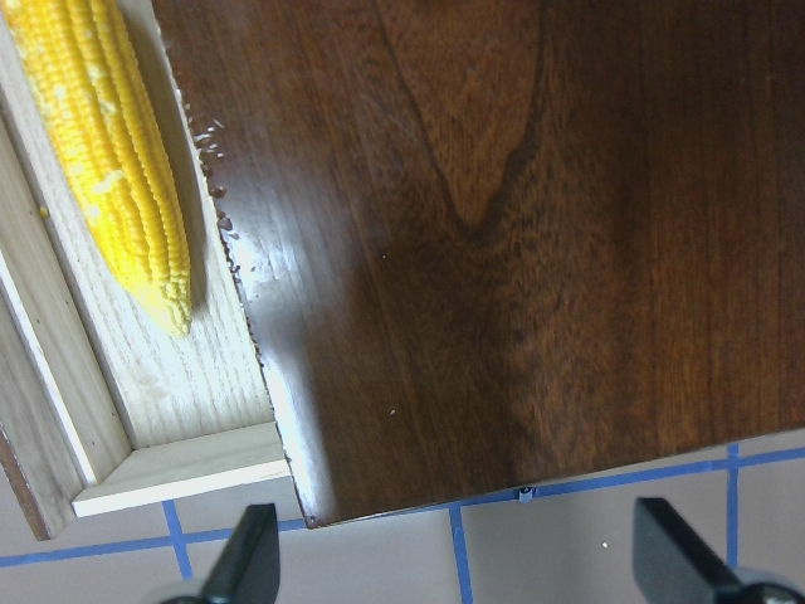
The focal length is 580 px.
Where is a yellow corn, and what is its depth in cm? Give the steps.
Position in the image: (77, 53)
Edges: (67, 177), (161, 141)
Apparent span = √((161 − 67)² + (177 − 141)²) = 101 px
True span ≈ 4.5 cm
Depth = focal length × true span / apparent span = 580 × 4.5 / 101 = 25.8 cm
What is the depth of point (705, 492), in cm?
50.6
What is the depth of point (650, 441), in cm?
26.0
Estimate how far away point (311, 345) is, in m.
0.24
